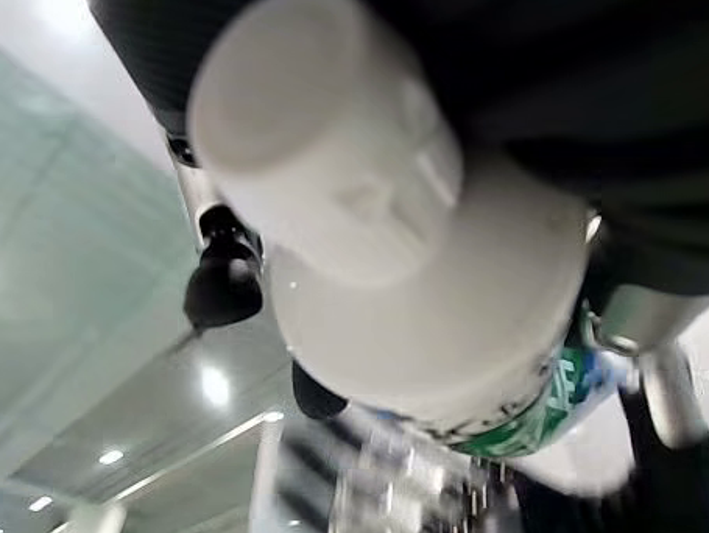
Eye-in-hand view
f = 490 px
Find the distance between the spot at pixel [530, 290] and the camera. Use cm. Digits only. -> 8.1
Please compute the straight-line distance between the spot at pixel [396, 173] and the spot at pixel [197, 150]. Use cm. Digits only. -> 2.8
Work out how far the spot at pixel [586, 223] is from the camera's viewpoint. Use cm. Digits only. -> 8.0
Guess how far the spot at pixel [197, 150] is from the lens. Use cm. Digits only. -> 6.7
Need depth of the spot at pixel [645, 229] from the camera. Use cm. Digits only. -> 7.0
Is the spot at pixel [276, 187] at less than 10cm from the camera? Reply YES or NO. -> YES.
